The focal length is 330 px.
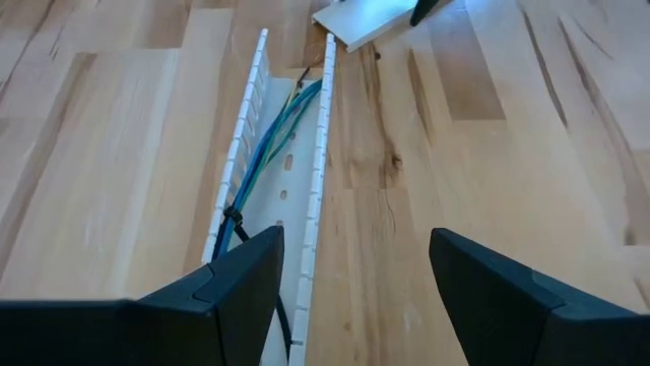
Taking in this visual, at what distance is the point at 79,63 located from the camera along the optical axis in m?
0.272

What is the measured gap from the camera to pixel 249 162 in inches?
8.65

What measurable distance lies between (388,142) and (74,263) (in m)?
0.218

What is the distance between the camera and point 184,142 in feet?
0.782

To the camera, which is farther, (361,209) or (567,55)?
(567,55)

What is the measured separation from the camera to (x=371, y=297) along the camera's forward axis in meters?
0.192

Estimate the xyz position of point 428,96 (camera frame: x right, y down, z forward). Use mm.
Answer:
(81, -72, 265)

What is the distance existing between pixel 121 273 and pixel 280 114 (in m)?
0.148

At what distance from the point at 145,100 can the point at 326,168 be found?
0.154m

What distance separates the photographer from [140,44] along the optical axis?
284 millimetres

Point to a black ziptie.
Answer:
[233,218]

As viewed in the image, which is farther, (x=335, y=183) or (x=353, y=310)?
(x=335, y=183)

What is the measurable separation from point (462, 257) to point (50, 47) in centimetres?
36.3

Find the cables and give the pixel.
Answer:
(266,153)

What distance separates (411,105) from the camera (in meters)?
0.260

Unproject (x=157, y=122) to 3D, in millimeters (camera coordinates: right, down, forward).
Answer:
(-128, -47, 246)

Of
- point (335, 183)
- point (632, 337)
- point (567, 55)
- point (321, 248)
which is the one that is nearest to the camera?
point (632, 337)

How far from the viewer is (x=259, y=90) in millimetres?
242

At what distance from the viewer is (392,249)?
0.206 meters
